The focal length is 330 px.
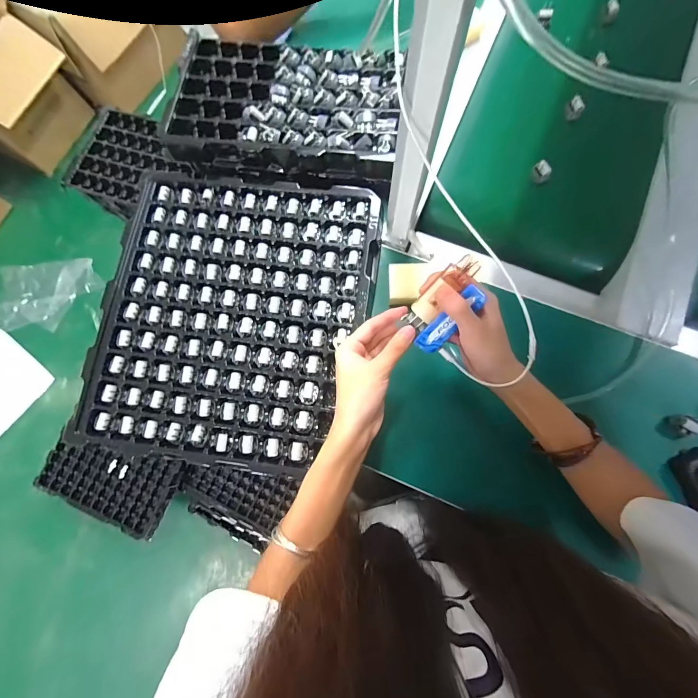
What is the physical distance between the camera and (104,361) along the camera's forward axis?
43.9 cm

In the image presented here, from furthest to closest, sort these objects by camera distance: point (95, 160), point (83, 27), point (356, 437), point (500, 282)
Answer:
point (83, 27) → point (95, 160) → point (500, 282) → point (356, 437)

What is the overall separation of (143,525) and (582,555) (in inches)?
42.46

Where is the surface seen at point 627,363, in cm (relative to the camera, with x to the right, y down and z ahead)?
(36.8, 1.9, 43.6)

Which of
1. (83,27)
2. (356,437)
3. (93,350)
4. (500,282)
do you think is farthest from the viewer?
(83,27)

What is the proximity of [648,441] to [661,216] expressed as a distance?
0.298 meters

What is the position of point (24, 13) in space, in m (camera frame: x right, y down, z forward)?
(-1.102, -1.139, 1.120)

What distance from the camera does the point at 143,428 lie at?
433mm

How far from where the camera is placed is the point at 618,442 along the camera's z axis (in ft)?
1.396

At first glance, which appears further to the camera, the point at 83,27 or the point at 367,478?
the point at 83,27

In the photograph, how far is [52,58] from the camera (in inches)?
46.02

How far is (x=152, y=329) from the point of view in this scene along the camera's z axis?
0.445m

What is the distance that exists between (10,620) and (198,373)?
5.095 ft

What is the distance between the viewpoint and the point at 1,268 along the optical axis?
4.271 feet

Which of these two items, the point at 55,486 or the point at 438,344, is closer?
the point at 438,344

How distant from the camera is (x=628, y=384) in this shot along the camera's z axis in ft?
1.415

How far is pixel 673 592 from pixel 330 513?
0.289 meters

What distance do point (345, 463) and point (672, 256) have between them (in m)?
0.509

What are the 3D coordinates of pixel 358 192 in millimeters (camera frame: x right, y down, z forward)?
(13, -223, 468)

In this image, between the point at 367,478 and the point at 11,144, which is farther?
the point at 11,144

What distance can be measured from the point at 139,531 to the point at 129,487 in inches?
5.12

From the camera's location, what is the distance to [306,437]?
1.364 ft

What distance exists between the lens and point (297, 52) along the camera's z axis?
1.631 feet
